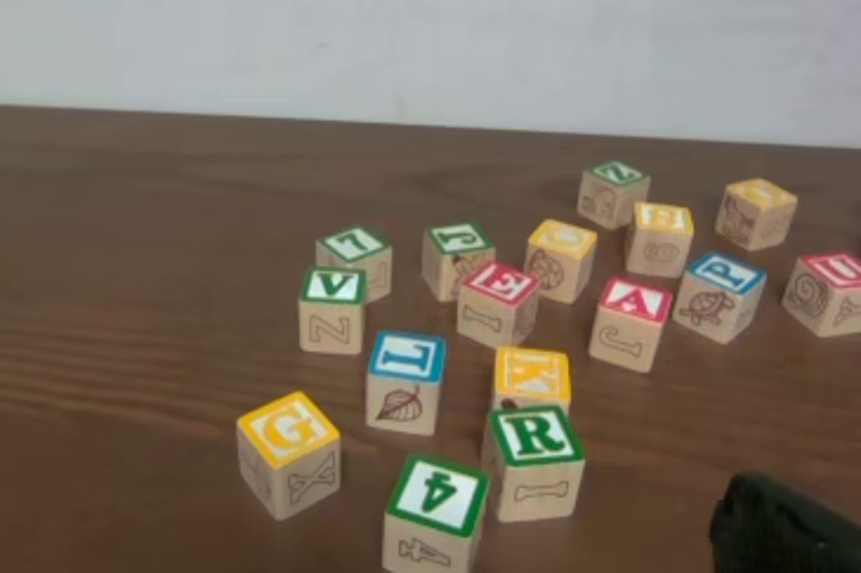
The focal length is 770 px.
Prompt: Please tell me the depth of the yellow-faced cube @ <760, 206> as seen from the camera.
a. 43.8 cm
b. 25.1 cm
Response: a

Prompt: Does aligning the hand with the yellow-faced cube @ <760, 206> involve moving right?
a. No
b. Yes
Response: b

